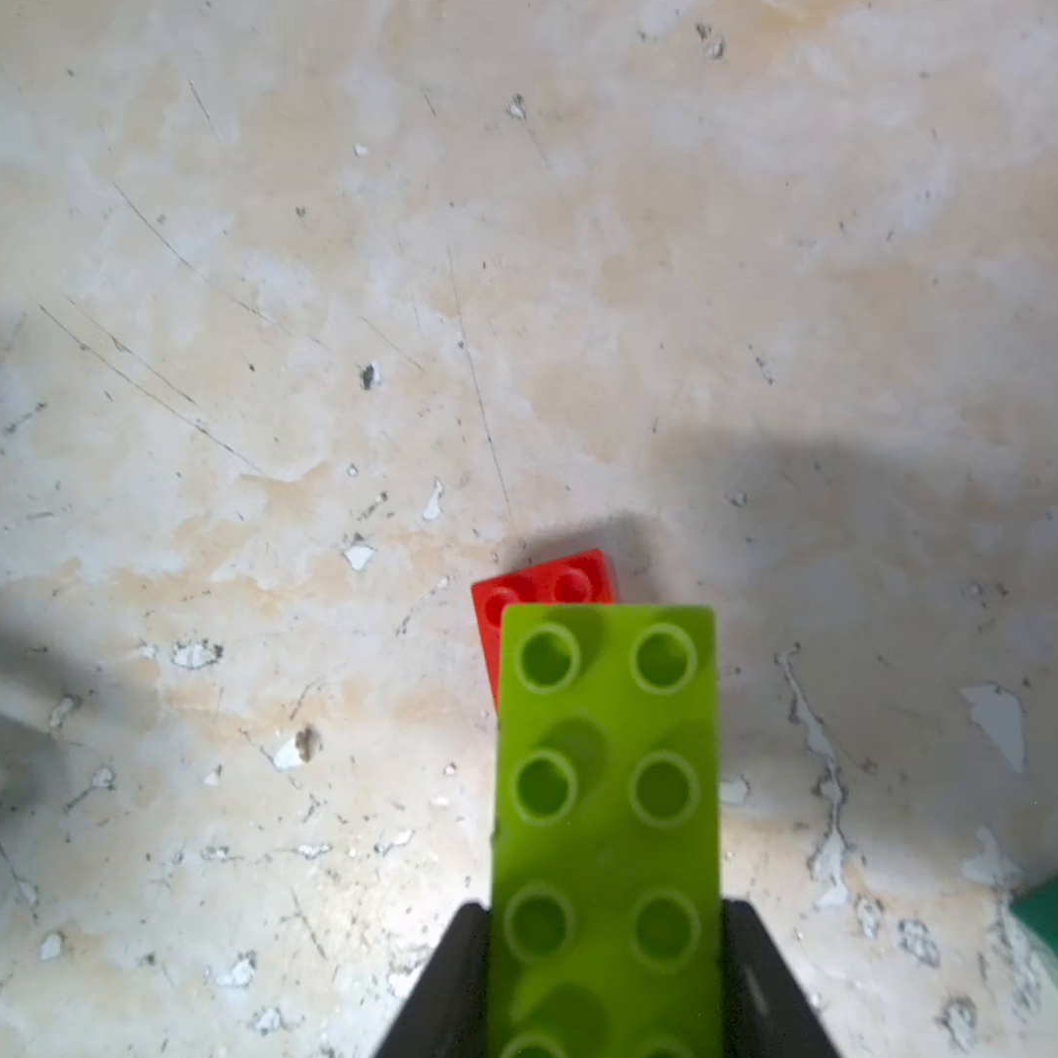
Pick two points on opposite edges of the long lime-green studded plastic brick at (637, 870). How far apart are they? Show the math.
Physical size ≈ 2.9 cm
Edges: (491, 869), (720, 871)
Size in the image = √((720 − 491)² + (871 − 869)²) = 229 px
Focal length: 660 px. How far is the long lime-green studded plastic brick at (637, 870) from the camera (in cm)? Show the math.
Distance = focal length × physical size / size in the image = 660 × 2.9 / 229 = 8.4 cm
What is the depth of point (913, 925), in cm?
14.9
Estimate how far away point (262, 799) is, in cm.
17.4
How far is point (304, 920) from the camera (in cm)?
17.0
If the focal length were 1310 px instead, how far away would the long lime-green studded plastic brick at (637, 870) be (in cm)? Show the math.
Distance = focal length × physical size / size in the image = 1310 × 2.9 / 229 = 16.6 cm
